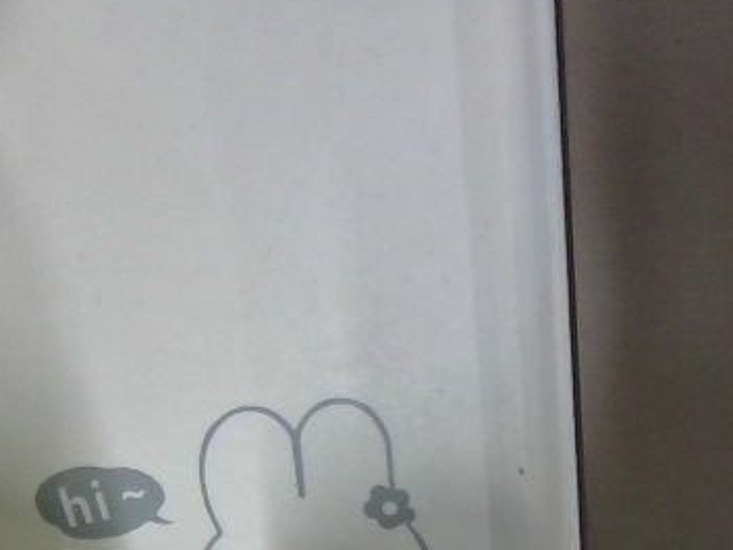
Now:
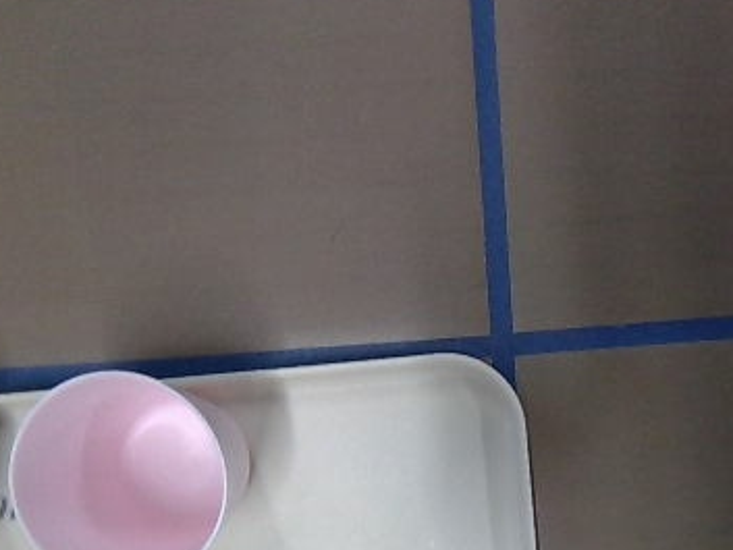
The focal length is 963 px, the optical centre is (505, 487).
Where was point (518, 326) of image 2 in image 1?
out of view
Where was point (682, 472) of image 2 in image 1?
out of view
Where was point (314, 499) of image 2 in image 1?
[77, 84]
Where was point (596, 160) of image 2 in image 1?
out of view
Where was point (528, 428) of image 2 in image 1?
out of view
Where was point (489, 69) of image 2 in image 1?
out of view
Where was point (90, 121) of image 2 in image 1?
out of view
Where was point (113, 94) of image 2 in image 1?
out of view
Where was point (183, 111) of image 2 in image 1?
out of view
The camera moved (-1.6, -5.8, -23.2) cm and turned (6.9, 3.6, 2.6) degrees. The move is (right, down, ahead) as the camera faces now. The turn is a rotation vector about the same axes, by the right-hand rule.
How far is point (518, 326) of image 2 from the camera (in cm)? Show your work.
Same point in image 1: out of view, so can't triangulate
Depth by eye ~ 42.2 cm
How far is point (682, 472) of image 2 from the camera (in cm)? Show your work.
Same point in image 1: out of view, so can't triangulate
Depth by eye ~ 43.2 cm
